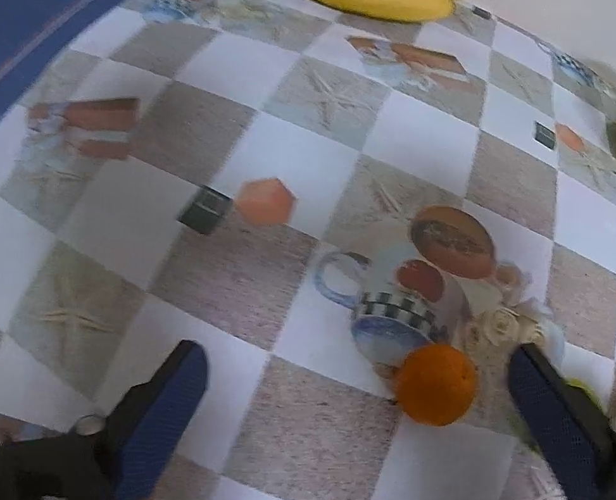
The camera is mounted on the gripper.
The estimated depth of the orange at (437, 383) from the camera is 146 millimeters.
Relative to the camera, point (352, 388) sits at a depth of 171 millimeters.
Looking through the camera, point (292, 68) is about 244 millimeters away.
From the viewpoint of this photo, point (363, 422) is 165 millimeters away.
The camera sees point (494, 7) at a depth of 315 millimeters.
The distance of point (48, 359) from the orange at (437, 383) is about 183 millimeters.
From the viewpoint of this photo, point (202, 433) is 156 millimeters away.
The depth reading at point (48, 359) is 158 millimeters.
